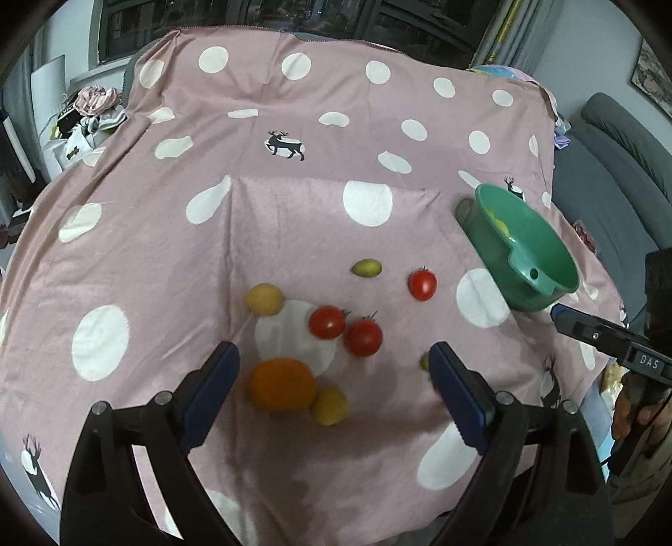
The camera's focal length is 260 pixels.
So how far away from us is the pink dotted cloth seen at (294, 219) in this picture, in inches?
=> 10.8 in.
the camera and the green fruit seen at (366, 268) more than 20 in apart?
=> No.
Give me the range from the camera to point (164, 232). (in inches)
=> 9.0 in.
